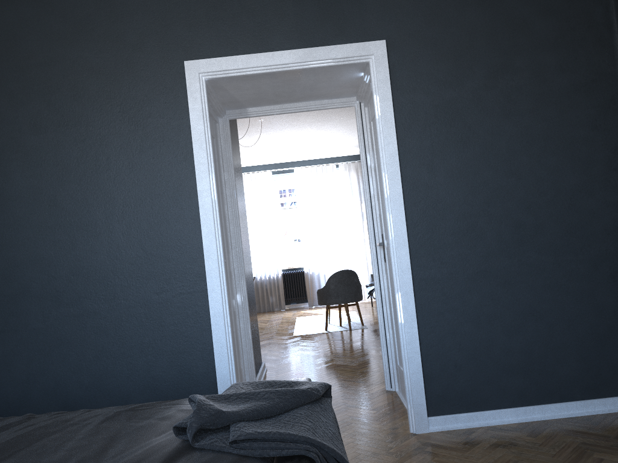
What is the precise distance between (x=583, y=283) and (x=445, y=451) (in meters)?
1.27

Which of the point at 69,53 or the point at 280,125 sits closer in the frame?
the point at 69,53

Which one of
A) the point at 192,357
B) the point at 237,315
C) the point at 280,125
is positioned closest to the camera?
the point at 192,357

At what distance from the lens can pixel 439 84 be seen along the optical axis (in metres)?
3.13

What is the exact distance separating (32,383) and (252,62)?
88.5 inches

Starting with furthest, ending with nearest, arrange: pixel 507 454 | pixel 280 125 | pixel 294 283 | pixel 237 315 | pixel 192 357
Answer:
1. pixel 294 283
2. pixel 280 125
3. pixel 237 315
4. pixel 192 357
5. pixel 507 454

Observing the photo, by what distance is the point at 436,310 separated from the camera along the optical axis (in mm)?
3099

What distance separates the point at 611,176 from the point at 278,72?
2.07m

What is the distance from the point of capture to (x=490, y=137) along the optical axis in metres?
3.12

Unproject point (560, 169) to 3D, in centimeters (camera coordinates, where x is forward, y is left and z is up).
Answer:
(312, -146, 41)

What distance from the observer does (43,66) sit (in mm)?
3128

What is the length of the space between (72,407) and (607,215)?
10.8 ft

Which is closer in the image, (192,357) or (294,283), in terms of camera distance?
(192,357)

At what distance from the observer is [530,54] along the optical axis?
10.3 ft

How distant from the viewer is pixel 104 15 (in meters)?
3.13

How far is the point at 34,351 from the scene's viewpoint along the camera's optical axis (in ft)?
10.1

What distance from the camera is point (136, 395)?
10.1ft

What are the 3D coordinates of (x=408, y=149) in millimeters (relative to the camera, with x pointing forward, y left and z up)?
(3118, -578, 530)

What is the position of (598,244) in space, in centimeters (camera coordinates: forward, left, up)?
(311, -168, -3)

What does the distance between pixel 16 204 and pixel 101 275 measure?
2.11ft

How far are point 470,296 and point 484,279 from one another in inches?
5.1

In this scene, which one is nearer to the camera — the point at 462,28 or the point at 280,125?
the point at 462,28

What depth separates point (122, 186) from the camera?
311cm
